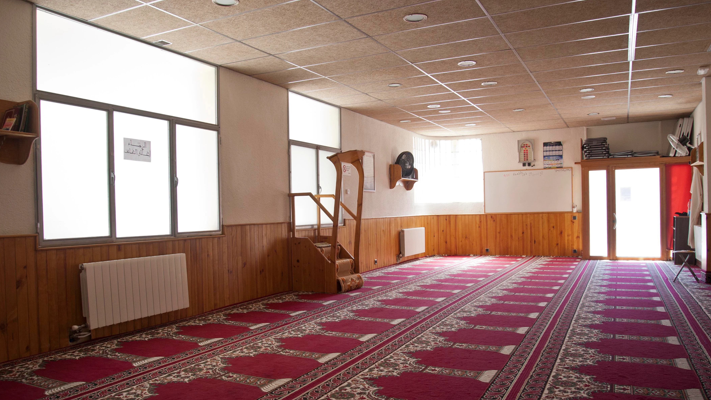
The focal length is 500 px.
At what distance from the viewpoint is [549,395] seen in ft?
9.98

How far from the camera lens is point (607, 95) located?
27.0ft

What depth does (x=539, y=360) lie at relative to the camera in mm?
3746

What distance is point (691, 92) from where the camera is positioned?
802 cm

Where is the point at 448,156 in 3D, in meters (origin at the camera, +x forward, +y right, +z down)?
(12.75, 2.36, -1.11)

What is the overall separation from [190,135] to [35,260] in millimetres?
2197

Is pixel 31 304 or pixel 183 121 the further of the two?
pixel 183 121

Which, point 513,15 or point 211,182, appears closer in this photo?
point 513,15

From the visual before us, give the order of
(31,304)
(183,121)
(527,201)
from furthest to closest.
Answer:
1. (527,201)
2. (183,121)
3. (31,304)

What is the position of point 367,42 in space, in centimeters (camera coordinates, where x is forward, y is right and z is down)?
(545, 13, -171)

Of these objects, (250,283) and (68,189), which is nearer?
(68,189)

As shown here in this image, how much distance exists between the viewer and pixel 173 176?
5612mm

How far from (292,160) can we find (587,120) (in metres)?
6.65

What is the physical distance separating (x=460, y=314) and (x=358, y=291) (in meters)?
1.98

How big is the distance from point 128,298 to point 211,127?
88.8 inches

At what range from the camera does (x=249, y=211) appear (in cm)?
665

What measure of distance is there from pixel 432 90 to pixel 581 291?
3570mm

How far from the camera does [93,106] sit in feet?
15.6

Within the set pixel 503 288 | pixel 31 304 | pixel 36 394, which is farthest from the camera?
pixel 503 288

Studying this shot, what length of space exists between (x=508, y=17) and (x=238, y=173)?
3683 mm

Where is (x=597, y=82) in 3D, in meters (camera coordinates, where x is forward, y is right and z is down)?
(7.31, 3.52, -1.71)

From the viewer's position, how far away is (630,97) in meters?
8.34

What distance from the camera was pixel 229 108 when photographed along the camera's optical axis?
6356mm
